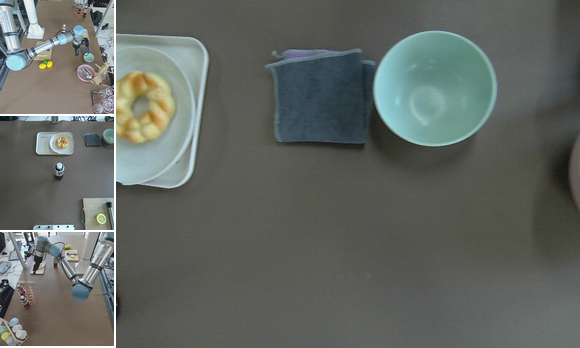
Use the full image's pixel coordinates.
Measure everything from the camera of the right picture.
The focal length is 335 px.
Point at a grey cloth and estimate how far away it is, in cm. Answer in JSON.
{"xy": [320, 97], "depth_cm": 44.8}
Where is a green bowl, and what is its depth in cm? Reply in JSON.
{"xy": [435, 88], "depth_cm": 42.5}
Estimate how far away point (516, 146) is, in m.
0.412
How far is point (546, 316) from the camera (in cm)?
39.0
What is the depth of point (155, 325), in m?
0.459
